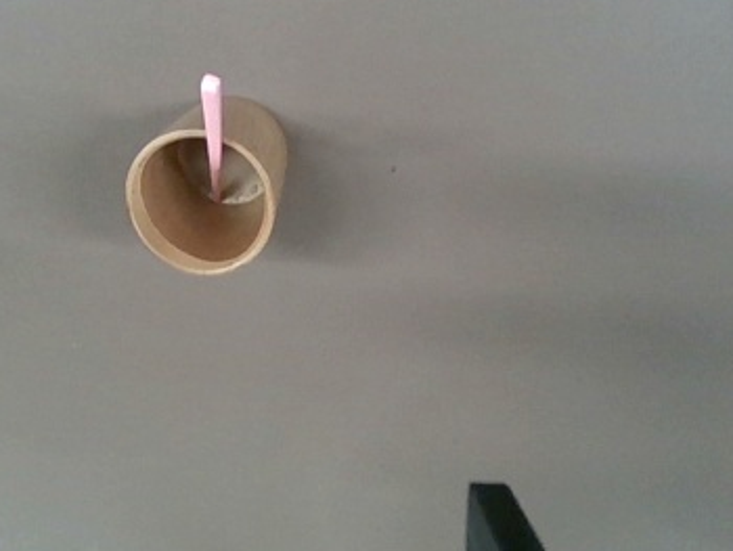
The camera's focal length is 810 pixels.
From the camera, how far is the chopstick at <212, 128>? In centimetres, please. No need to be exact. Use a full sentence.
The chopstick at <212, 128> appears at a camera distance of 41 centimeters.
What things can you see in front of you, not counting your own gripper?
A brown cup and a pink stick
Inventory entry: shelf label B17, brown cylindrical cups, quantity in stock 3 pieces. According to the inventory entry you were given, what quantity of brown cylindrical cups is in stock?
3 pieces
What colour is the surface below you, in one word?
Grey
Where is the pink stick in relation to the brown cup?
Inside the cup
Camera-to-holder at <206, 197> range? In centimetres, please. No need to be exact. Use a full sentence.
The distance from the camera to the holder at <206, 197> is 53 centimeters.
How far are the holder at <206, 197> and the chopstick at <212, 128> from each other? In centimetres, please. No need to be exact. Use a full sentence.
The direct distance between the holder at <206, 197> and the chopstick at <212, 128> works out to 12 centimeters.
